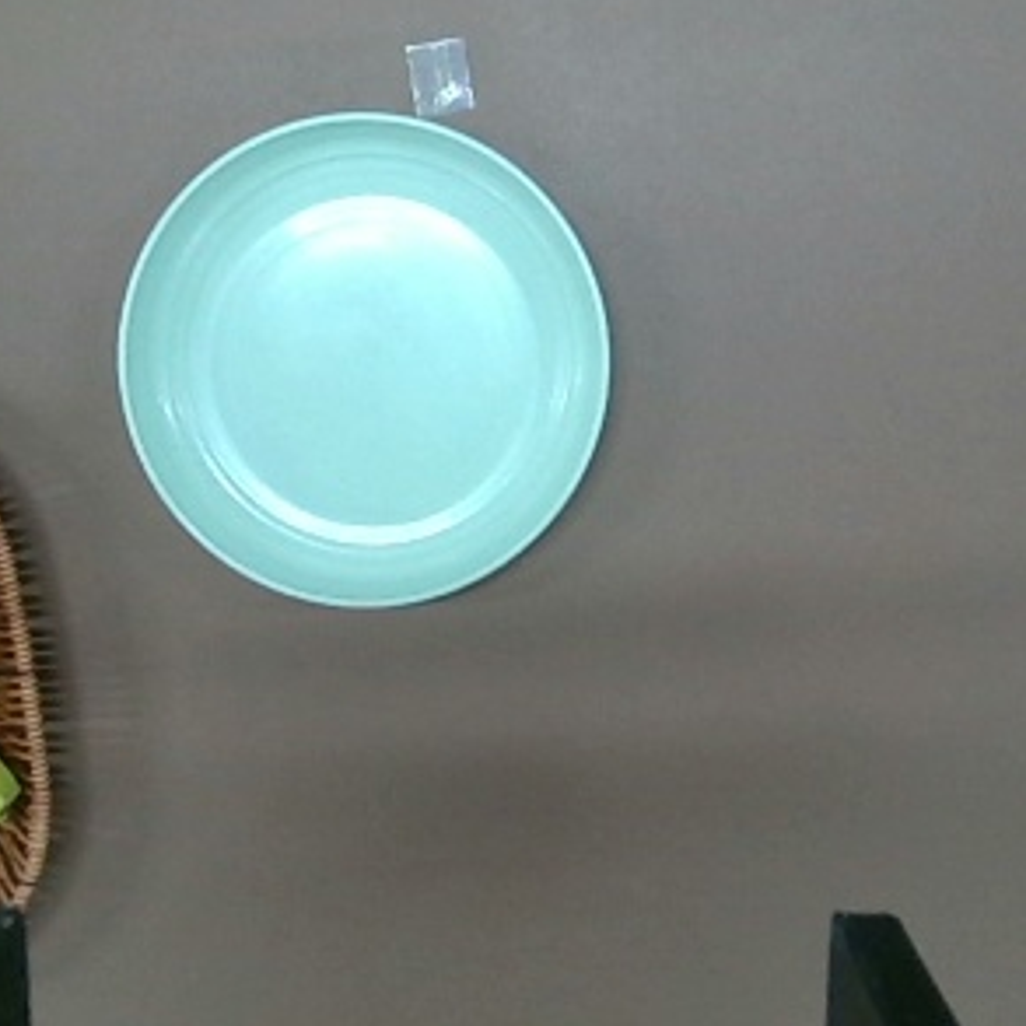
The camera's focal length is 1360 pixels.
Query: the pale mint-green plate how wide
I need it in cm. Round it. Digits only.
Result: 20
